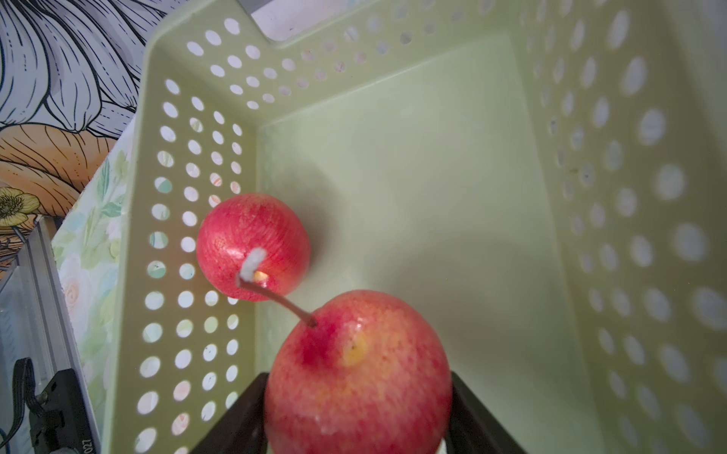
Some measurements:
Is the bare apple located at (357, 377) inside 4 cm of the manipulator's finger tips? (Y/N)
Y.

